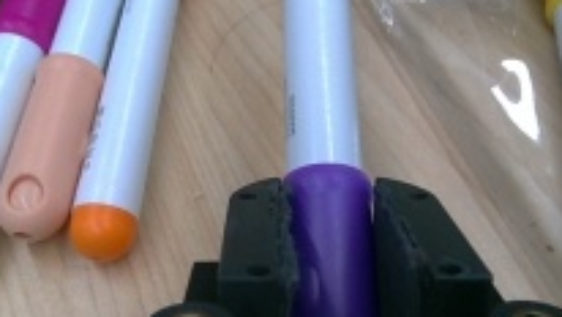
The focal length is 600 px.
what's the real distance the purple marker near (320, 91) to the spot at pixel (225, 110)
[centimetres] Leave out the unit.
4.6

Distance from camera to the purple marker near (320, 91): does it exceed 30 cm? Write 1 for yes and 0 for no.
0

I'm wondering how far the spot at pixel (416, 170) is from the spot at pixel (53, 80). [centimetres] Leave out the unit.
9.5

